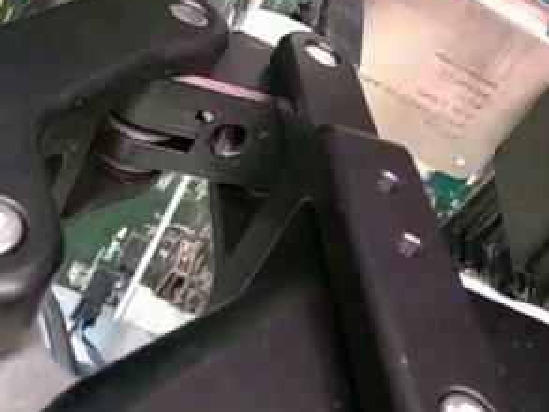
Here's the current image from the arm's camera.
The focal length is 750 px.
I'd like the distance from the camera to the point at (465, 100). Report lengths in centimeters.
The depth is 14.8 cm.
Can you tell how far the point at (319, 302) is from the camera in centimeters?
Looks like 7.6 cm.
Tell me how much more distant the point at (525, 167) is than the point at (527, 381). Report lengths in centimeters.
About 6.3 cm further away.
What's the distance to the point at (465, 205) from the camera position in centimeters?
20.4 cm, roughly.
